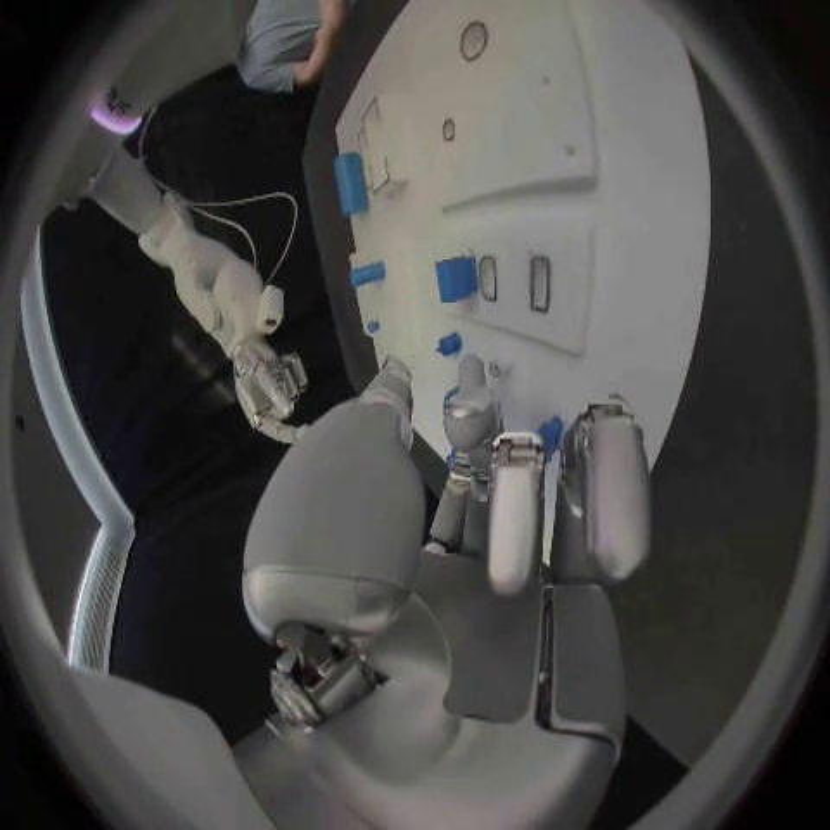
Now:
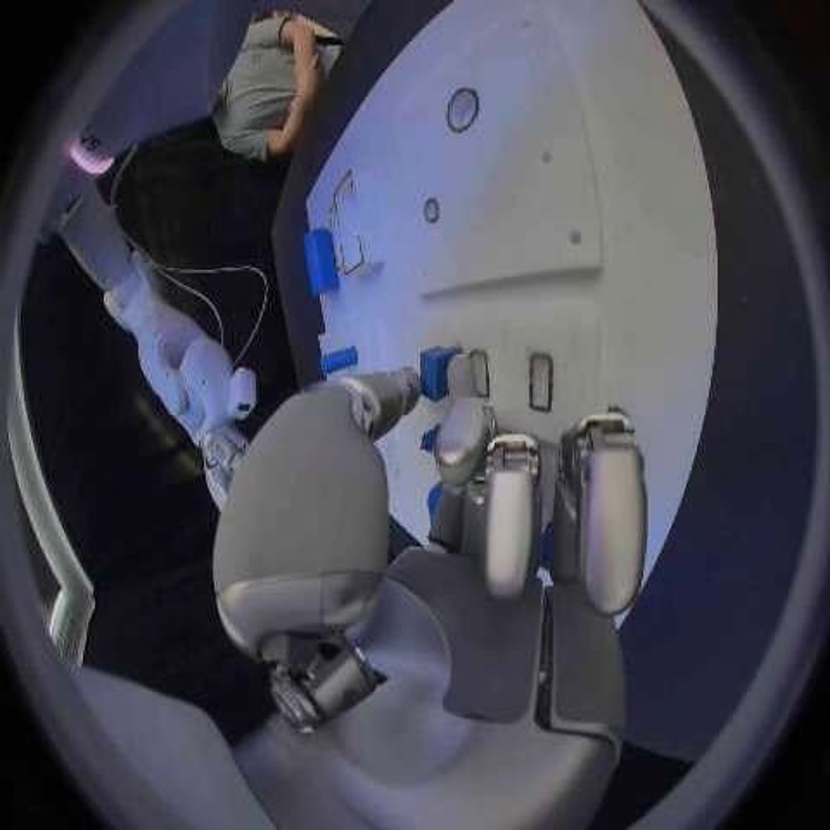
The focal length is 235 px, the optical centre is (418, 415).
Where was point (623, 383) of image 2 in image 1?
[616, 290]
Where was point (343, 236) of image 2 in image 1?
[371, 157]
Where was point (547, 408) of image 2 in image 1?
[545, 309]
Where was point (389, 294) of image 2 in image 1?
[413, 209]
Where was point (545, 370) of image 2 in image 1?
[544, 272]
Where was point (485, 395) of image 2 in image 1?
[492, 298]
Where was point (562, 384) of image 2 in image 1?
[559, 287]
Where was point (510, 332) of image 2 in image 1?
[515, 238]
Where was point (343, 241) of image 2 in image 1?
[371, 162]
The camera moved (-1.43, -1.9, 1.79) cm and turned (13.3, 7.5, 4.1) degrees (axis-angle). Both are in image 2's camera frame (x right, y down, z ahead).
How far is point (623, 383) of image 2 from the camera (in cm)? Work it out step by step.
Same point in image 1: (616, 290)
Lens distortion: too large to triangulate
Estimated depth ≈ 7.7 cm
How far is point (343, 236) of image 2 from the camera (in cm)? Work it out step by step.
Same point in image 1: (371, 157)
Lens distortion: too large to triangulate
Estimated depth ≈ 18.0 cm
